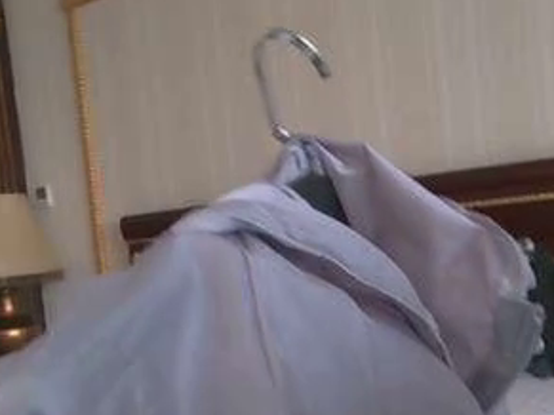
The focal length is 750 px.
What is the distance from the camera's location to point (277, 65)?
7.579ft

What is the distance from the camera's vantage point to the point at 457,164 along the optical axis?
1.999 m

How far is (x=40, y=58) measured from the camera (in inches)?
114.58

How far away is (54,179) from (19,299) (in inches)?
18.63

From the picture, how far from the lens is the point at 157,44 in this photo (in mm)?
2579

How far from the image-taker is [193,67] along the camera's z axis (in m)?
2.492

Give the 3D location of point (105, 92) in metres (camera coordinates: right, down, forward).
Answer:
(-0.601, -0.399, 2.722)

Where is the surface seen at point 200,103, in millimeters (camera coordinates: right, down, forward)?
(-242, -327, 2477)

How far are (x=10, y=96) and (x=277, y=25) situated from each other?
1.257 metres

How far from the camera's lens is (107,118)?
107.21 inches

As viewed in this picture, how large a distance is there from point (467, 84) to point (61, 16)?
5.162 feet

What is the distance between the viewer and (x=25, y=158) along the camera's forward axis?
298.7cm

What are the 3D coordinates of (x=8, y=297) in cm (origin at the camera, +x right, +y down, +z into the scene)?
(-97.5, 33.2, 272.6)

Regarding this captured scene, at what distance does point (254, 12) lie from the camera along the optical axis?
2.349 metres

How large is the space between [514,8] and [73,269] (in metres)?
1.813

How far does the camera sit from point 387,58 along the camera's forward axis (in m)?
2.107
